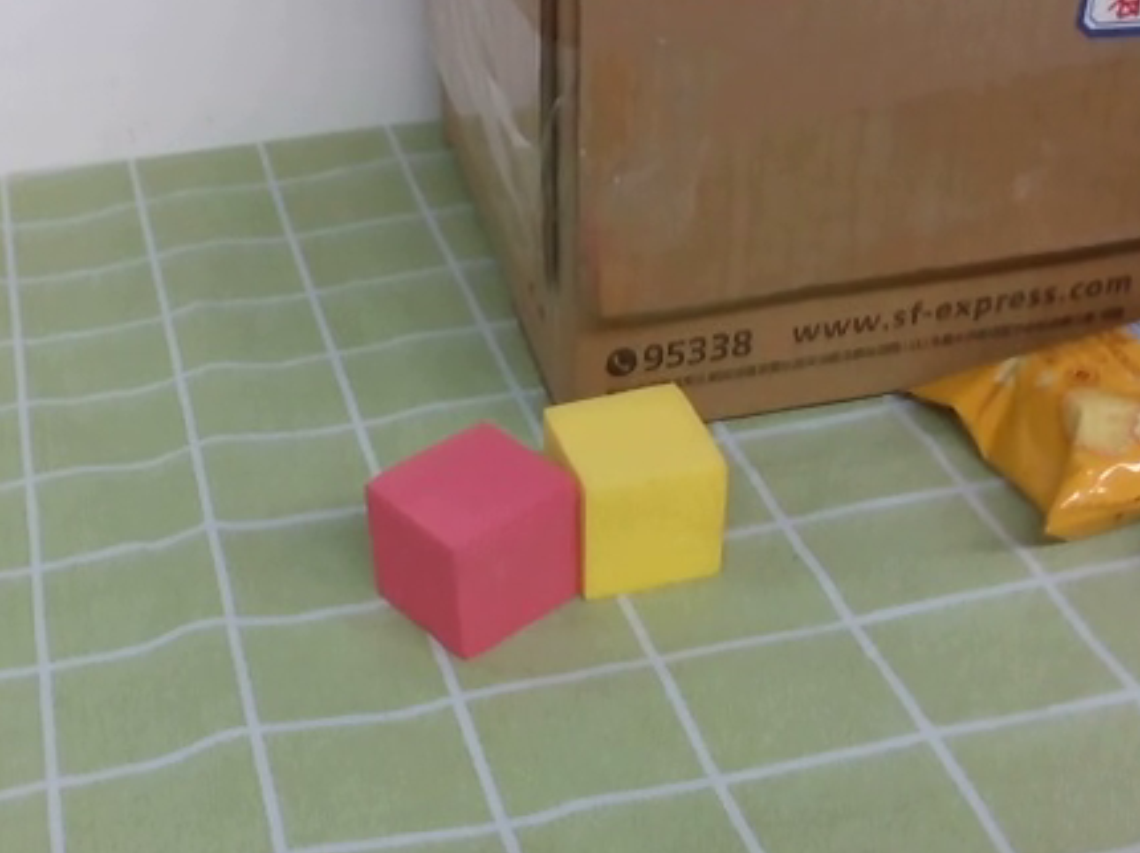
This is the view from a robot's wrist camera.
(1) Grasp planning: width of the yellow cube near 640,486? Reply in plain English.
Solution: From the image, the width of the yellow cube near 640,486 is estimated at 3.6cm.
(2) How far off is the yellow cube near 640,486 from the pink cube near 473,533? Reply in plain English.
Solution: The distance of the pink cube near 473,533 from the yellow cube near 640,486 is about 4.5cm.
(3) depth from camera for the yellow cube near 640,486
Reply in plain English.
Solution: The distance between the lens and the yellow cube near 640,486 is 38.7cm.
